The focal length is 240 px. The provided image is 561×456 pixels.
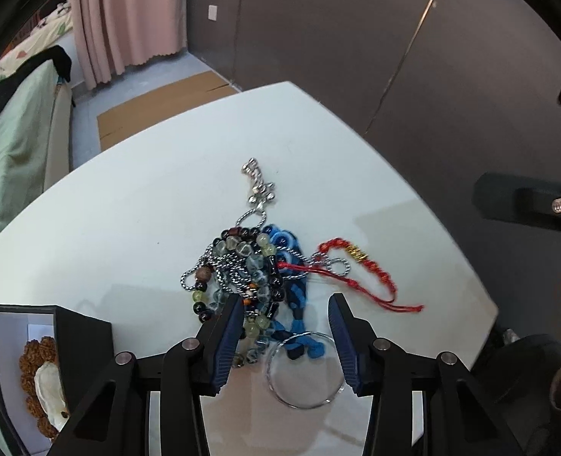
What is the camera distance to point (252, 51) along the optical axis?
29.74 inches

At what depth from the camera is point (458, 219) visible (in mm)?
460

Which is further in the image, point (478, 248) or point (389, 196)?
point (478, 248)

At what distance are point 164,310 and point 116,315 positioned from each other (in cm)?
3.8

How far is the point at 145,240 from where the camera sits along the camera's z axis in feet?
0.485

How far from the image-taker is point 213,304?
132mm

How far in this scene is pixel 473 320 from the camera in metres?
0.145

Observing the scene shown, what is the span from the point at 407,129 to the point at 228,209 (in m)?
0.517

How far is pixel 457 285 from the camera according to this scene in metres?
0.160

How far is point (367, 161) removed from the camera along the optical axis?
20.9 centimetres

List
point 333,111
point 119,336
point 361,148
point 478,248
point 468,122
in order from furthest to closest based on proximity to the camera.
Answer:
1. point 333,111
2. point 478,248
3. point 468,122
4. point 361,148
5. point 119,336

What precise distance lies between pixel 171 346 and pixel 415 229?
0.679 ft

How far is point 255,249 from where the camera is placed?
0.443ft

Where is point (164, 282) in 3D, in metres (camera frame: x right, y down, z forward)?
(-0.076, 0.035, 0.137)

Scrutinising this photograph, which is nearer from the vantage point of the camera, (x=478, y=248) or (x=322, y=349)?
(x=322, y=349)

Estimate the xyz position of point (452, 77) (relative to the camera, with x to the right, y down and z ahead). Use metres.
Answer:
(0.349, -0.316, 0.309)

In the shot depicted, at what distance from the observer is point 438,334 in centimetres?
13.9

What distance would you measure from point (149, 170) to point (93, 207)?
60 millimetres

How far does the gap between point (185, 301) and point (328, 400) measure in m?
0.110

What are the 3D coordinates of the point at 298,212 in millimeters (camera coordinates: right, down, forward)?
(14, -11, 174)

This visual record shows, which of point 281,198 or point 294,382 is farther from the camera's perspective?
point 281,198

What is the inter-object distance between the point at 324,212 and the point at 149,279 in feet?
0.443

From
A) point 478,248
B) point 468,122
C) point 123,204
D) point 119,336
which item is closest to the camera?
point 119,336
